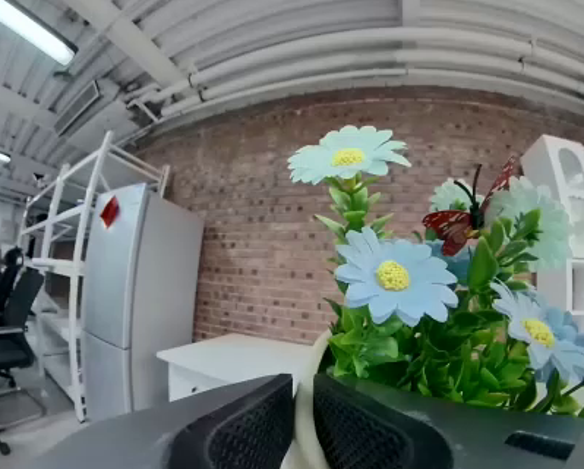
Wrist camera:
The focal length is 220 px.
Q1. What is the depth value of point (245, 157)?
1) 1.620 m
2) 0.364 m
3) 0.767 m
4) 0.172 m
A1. 1

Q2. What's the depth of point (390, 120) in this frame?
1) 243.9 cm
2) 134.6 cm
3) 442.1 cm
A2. 2

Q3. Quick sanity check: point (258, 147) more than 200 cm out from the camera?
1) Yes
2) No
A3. 2

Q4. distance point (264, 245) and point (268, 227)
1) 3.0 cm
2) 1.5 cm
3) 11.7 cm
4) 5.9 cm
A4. 3

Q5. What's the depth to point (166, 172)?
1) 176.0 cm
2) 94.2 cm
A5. 1

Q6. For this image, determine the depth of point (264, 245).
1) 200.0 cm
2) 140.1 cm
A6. 2

